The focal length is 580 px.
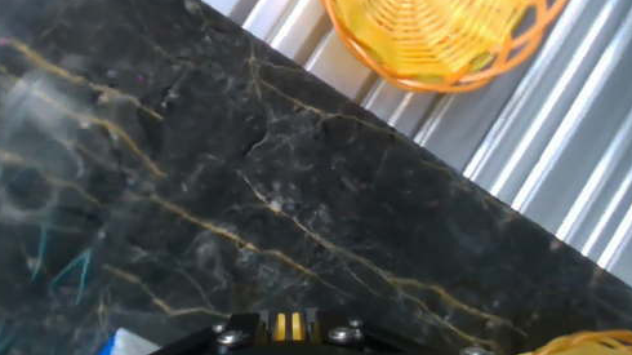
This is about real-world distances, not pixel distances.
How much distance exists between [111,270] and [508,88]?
0.245 metres

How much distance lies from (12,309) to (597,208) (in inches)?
13.48

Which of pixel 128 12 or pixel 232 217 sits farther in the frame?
pixel 232 217

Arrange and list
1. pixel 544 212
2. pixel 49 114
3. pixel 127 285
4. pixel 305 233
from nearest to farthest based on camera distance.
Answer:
pixel 49 114 < pixel 127 285 < pixel 305 233 < pixel 544 212

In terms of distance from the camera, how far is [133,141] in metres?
0.284

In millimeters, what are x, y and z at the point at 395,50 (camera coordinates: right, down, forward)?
(41, -65, 299)

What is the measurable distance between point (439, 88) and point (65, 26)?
7.06 inches

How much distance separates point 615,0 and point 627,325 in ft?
0.689

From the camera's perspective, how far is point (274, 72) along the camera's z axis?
301mm

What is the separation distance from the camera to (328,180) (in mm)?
318

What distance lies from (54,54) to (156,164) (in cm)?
6.9

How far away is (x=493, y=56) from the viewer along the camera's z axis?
304mm

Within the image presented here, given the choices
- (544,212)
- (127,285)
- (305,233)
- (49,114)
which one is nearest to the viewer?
(49,114)

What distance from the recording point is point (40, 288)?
279 mm

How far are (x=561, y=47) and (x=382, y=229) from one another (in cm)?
15.8

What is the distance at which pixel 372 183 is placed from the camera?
0.327 metres

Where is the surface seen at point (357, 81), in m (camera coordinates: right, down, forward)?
(0.023, -0.052, 0.318)

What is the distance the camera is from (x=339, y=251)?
32.6 cm

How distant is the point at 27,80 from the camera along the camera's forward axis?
10.42 inches

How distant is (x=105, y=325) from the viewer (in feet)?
0.956

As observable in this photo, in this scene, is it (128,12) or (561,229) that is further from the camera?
(561,229)

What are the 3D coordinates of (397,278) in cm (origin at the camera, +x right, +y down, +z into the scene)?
(4.7, 5.8, 33.9)

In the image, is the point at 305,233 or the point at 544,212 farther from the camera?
the point at 544,212
